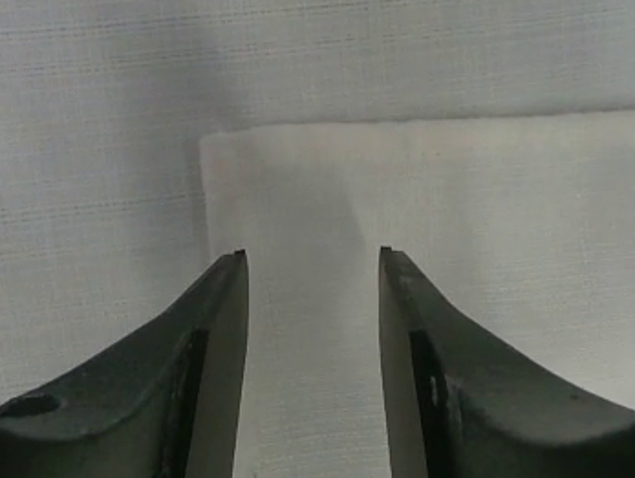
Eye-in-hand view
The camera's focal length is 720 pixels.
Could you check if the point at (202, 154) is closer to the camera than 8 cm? no
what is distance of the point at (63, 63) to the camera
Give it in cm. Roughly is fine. around 14 cm
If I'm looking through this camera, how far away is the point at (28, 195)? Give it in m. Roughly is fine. around 0.15 m
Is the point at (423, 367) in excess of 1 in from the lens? yes
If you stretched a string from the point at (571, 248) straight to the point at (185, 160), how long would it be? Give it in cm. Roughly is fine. around 9 cm
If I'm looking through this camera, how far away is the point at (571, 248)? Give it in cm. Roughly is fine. around 17 cm
